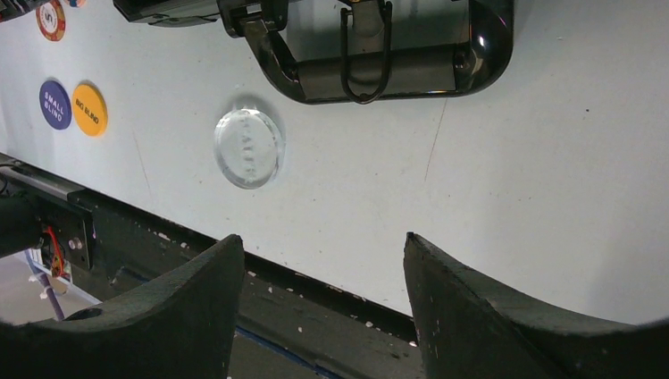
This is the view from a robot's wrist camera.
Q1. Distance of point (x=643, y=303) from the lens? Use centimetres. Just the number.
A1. 19.3

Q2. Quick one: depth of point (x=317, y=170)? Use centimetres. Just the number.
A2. 25.9

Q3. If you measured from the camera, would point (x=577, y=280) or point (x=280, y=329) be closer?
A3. point (x=577, y=280)

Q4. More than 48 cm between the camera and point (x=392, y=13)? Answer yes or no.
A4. no

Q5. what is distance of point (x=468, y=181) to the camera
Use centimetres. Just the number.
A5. 21.7

